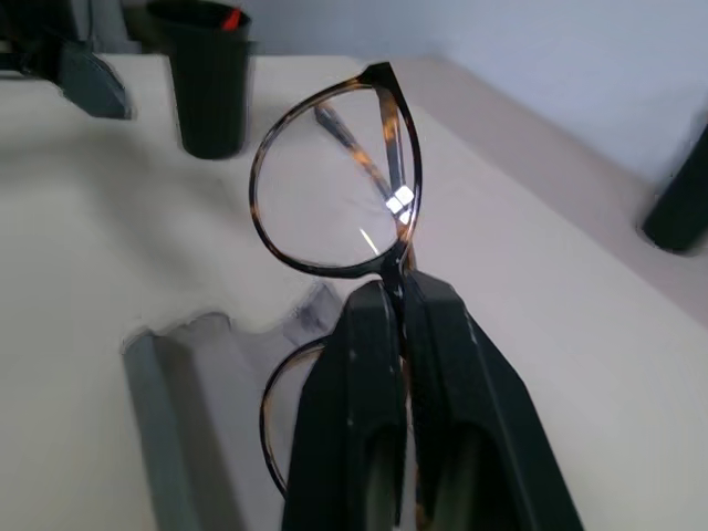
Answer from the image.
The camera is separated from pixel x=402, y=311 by 8.5 centimetres.
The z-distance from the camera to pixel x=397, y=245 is 10.2 centimetres.
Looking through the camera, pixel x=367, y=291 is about 8.6 centimetres away.
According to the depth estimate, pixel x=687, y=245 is 42.4 centimetres from the camera.
